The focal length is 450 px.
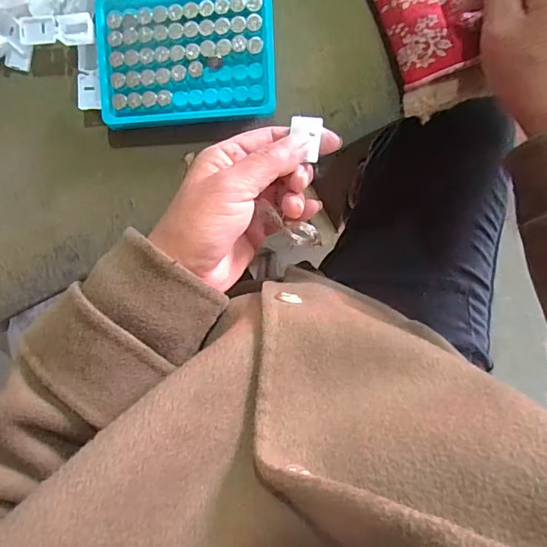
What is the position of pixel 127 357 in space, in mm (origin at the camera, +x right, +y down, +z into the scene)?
(-83, 47, 251)

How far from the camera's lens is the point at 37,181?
0.350m

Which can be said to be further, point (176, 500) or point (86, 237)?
point (86, 237)

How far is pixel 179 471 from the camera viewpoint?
19.3cm

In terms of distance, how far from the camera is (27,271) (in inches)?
13.97

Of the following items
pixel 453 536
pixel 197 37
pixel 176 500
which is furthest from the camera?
pixel 197 37

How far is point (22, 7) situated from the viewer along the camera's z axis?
0.318 metres

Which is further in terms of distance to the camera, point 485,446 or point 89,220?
point 89,220

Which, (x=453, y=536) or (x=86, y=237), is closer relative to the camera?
(x=453, y=536)

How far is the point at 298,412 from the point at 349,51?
0.265m

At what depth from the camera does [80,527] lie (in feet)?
0.531

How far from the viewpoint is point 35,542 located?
15.3cm

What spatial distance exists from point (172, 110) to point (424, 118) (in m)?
0.185

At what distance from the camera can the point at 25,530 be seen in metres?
0.156

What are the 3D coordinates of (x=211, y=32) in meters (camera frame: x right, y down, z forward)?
(-0.045, -0.174, 0.318)

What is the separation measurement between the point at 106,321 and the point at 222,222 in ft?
0.282

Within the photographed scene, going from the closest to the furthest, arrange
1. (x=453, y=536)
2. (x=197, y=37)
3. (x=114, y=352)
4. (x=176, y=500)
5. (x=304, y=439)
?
(x=453, y=536) → (x=176, y=500) → (x=304, y=439) → (x=114, y=352) → (x=197, y=37)

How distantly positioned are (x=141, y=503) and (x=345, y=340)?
4.97 inches

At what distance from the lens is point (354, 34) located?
1.107ft

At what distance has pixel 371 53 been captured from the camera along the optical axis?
338mm

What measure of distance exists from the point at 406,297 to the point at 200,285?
0.251 meters

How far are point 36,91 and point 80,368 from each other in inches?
9.22

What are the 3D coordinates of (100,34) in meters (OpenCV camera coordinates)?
(-0.128, -0.177, 0.319)
